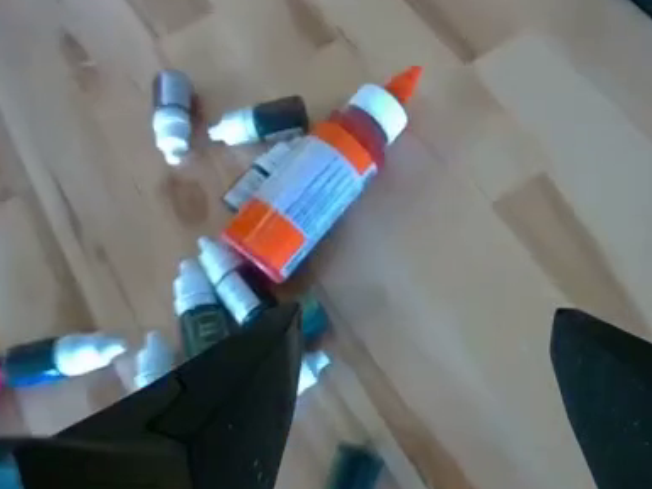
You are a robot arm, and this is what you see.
Counting only the direction the gripper points, the larger orange-and-white tube seen at (x=314, y=200) is ahead of the jaw tips by 13 centimetres.
With respect to the fingers, the larger orange-and-white tube seen at (x=314, y=200) is located on the left.
